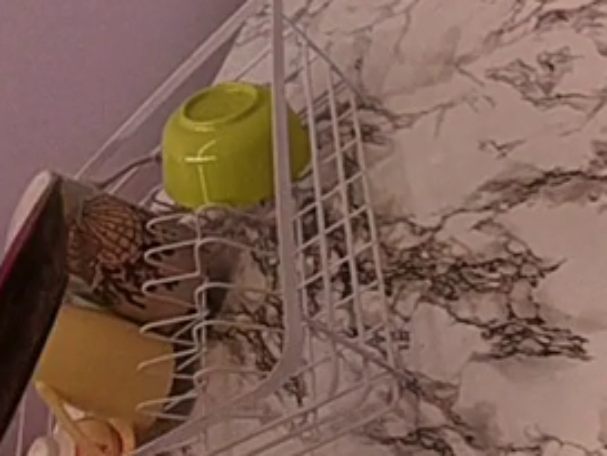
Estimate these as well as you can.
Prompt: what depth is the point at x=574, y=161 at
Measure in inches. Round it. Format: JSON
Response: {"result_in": 16}

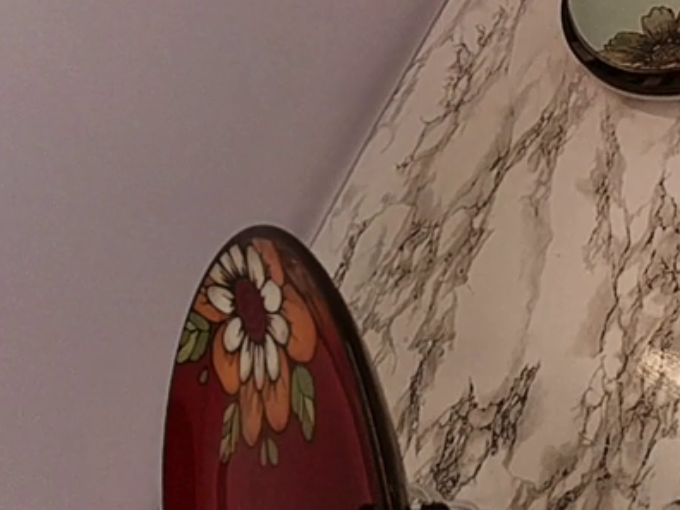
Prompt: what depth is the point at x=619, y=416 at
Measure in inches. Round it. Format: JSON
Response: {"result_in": 12}

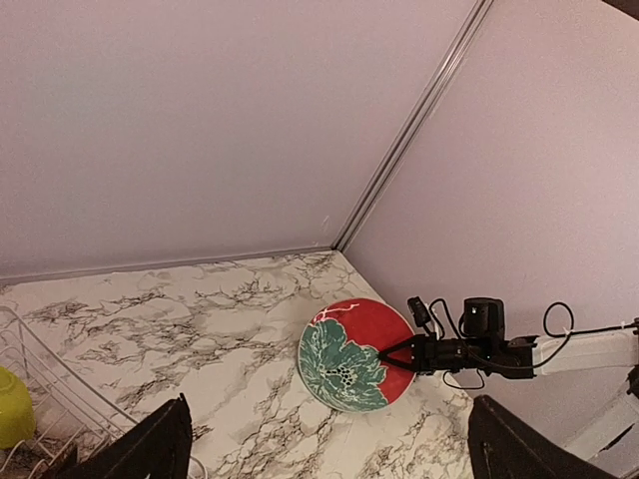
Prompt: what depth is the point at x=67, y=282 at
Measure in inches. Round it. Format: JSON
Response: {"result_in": 18}

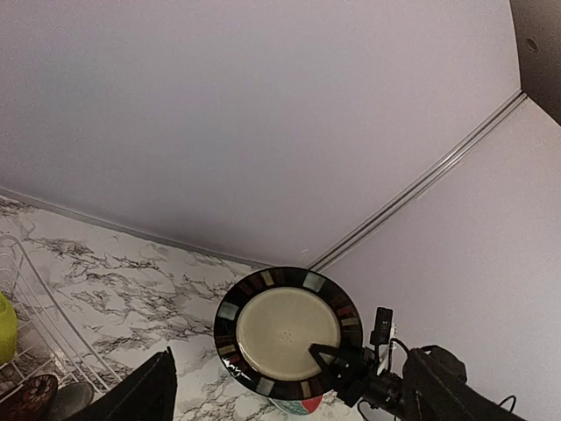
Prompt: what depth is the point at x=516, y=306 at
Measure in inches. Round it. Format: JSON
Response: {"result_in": 22}

